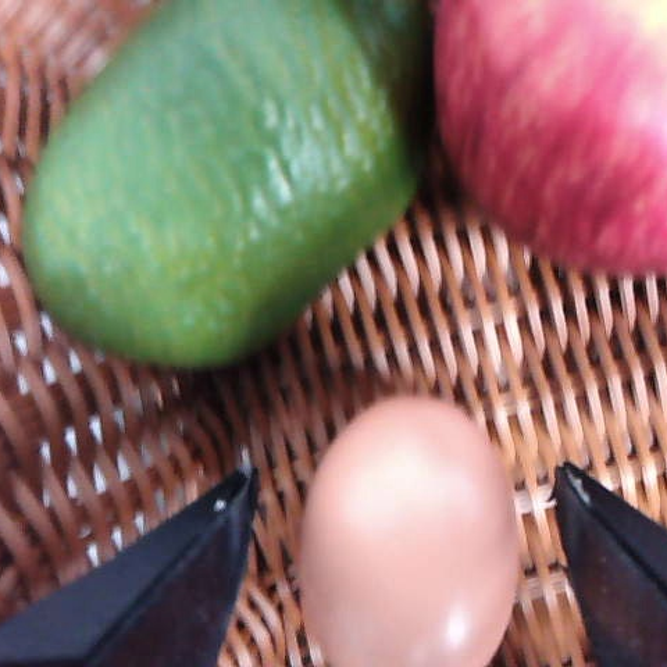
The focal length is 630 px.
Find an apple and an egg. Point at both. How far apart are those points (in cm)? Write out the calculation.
Apple: at (634, 135), depth ≈ 7.4 cm
Egg: at (409, 552), depth ≈ 11.1 cm
Gap in the image plane ≈ 6.7 cm
Depth gap = 11.1 − 7.4 = 3.7 cm
Straight-line distance = √(gap in the image plane² + depth gap²) = √(6.7² + 3.7²) = 7.7 cm
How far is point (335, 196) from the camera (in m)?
0.10
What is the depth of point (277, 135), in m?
0.09
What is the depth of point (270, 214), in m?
0.10
